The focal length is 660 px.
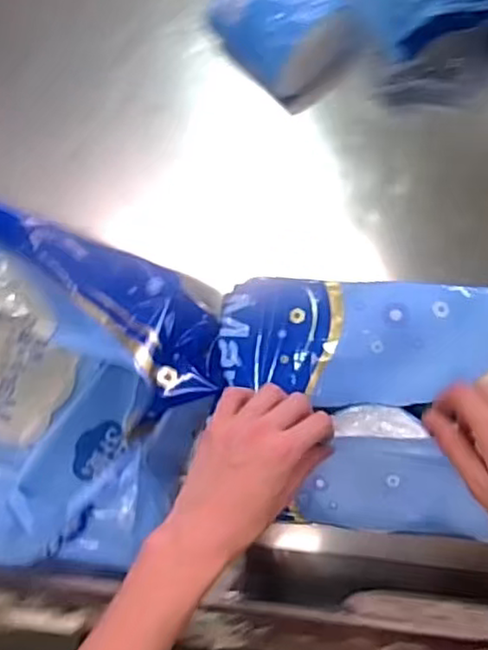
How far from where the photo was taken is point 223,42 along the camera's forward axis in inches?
25.30

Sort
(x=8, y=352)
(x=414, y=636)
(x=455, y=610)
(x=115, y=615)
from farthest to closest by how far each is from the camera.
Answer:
(x=8, y=352), (x=455, y=610), (x=414, y=636), (x=115, y=615)

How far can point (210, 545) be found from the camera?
44.7 centimetres

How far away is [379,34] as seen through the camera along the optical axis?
1.897 feet

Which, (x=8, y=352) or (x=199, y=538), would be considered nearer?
(x=199, y=538)

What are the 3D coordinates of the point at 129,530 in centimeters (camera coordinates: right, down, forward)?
(-9.2, 16.7, 57.1)

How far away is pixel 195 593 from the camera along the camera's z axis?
442mm

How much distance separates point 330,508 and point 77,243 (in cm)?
32.7

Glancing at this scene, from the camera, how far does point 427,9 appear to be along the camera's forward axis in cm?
53.7

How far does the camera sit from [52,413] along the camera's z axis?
2.322ft

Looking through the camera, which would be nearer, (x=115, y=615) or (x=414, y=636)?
(x=115, y=615)

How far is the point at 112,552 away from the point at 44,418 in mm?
196

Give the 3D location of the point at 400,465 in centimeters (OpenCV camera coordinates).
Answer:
(12.5, 11.1, 52.9)

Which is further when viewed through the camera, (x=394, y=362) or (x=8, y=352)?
(x=8, y=352)

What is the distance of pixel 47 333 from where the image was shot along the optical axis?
661mm

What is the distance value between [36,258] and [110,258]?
82mm

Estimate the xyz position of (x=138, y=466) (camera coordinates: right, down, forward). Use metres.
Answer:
(-0.088, 0.118, 0.583)

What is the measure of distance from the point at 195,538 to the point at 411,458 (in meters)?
0.183

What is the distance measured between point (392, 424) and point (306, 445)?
0.105m

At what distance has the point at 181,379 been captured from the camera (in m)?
0.600

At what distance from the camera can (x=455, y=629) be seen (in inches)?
20.09

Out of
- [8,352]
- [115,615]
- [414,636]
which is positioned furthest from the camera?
[8,352]

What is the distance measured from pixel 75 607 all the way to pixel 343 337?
0.294 metres
